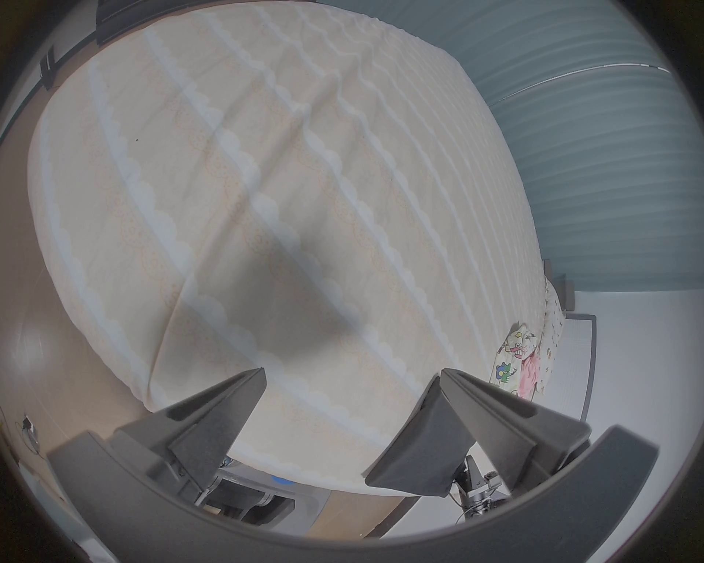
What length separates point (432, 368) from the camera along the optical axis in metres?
0.23

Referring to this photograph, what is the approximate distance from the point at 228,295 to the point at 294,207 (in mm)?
82

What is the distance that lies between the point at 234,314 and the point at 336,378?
0.10 m

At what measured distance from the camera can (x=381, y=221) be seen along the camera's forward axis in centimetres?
18.7

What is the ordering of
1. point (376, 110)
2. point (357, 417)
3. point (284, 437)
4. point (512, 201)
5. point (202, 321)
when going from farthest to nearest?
1. point (512, 201)
2. point (376, 110)
3. point (357, 417)
4. point (284, 437)
5. point (202, 321)

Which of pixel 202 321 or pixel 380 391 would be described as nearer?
pixel 202 321

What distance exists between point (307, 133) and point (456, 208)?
245mm

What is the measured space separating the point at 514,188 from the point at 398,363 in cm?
88.4

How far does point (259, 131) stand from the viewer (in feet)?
0.40

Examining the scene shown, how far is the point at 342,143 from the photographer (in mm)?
162

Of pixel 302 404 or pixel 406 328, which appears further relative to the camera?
pixel 406 328

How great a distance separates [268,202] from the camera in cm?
12.9

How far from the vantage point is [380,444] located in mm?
183

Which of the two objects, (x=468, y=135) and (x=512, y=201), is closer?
(x=468, y=135)

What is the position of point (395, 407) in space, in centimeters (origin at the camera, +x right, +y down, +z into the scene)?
(5.3, 14.7, 19.5)

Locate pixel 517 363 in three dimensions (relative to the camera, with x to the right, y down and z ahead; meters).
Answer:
(0.422, 0.208, 0.361)

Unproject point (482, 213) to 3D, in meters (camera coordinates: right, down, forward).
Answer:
(0.273, -0.141, 0.334)

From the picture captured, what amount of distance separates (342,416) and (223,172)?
0.755 ft

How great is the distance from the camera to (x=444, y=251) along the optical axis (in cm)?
24.6

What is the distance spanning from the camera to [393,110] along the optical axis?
20.6 centimetres

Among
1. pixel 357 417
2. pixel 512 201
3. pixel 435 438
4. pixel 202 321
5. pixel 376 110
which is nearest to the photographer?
pixel 202 321

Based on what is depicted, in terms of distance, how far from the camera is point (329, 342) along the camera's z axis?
0.15 meters

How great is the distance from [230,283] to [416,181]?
0.765 feet
